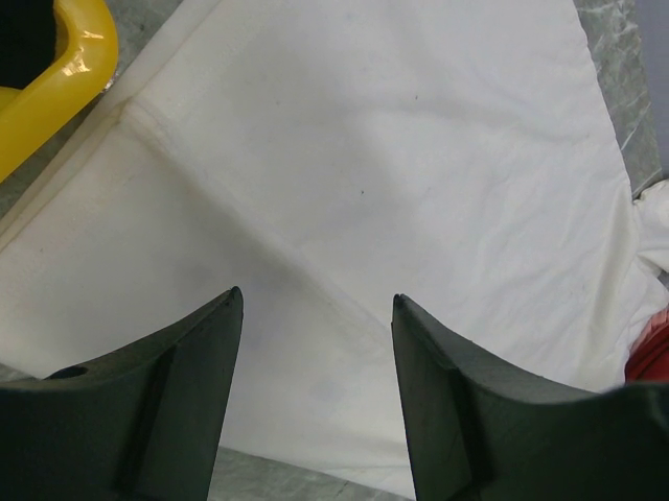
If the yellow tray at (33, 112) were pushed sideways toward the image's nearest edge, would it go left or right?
left
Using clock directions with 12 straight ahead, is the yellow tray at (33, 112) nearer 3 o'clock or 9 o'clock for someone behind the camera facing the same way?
9 o'clock
